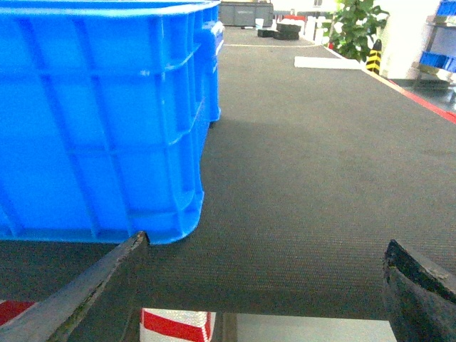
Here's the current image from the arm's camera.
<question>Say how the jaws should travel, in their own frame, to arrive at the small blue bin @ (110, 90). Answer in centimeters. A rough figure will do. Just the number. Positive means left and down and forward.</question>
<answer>(8, -3, 9)</answer>
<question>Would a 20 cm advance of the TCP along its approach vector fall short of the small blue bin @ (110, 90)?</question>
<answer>No.</answer>
